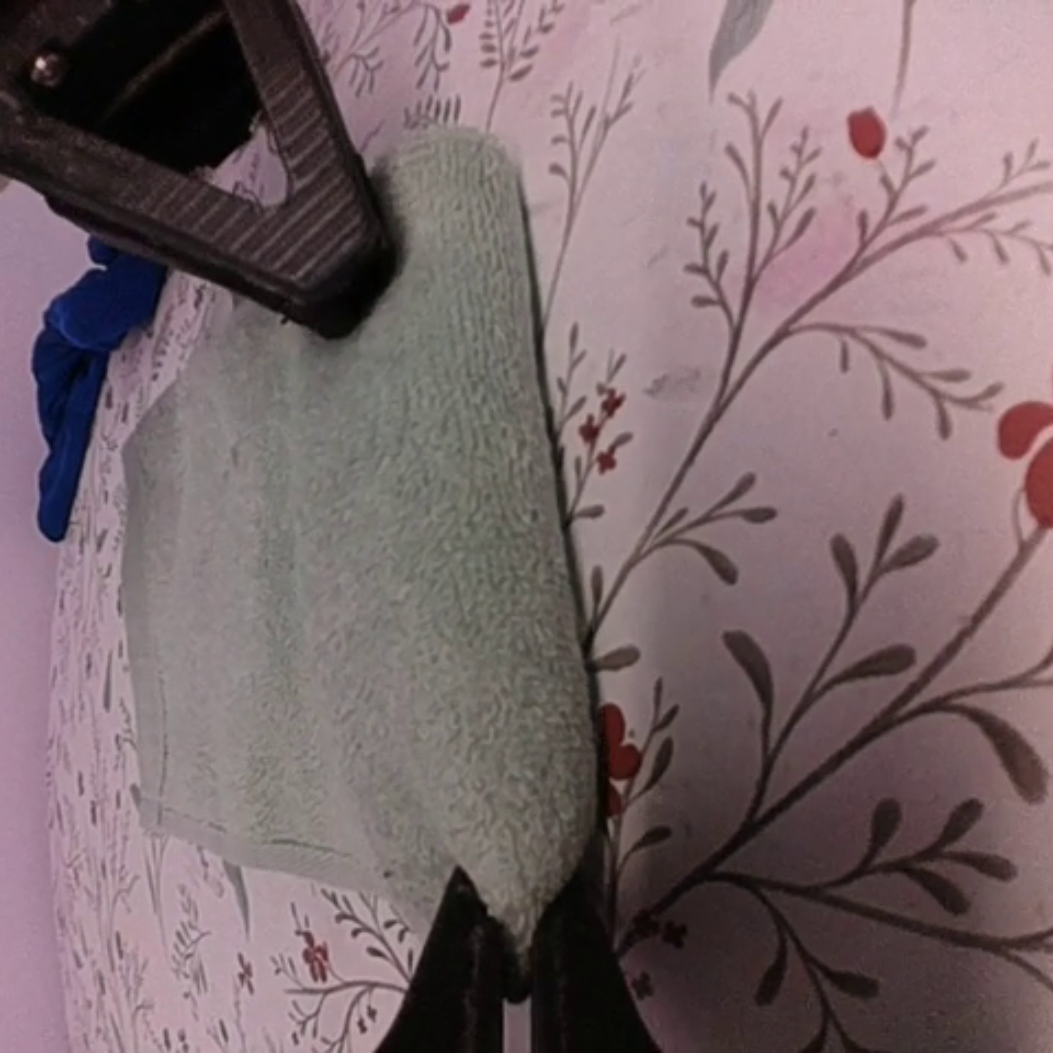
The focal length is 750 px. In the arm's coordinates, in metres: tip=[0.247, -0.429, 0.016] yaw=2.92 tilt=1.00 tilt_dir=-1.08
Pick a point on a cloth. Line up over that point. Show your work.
Cloth: at (110, 301)
Where the gripper would land: (570, 880)
Error right in the image: about -0.280 m
Error up in the image: about 0.214 m
Image right, in the arm's axes = (cos(yaw), sin(yaw)) = (cos(2.92), sin(2.92)) = (-0.976, 0.220)
Image up, in the arm's axes = (-sin(yaw), cos(yaw)) = (-0.220, -0.976)
Move = error right * image right + error up * image up = -0.280 * (-0.976, 0.220) + 0.214 * (-0.220, -0.976) = (0.226, -0.270) m
Target = tip + move = (0.247, -0.429) + (0.226, -0.270) = (0.473, -0.699) m
Distance to move = sqrt(0.226^2 + (-0.270)^2) = 0.352 m
Already lined up (within 0.02 m)? 0.352 >= 0.02, so no
